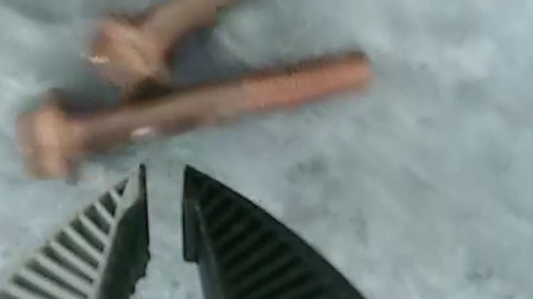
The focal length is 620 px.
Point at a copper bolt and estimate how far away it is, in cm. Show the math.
Pixel: (56, 138)
Endpoints: (20, 146), (319, 58)
Apparent size = sqrt((319 - 20)**2 + (146 - 58)**2) = 312 px
Physical size ~ 6.1 cm
Depth = focal length * physical size / apparent size = 620 * 6.1 / 312 = 12.1 cm
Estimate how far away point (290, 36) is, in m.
0.118
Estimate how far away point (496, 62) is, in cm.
11.9
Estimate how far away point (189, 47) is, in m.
0.119
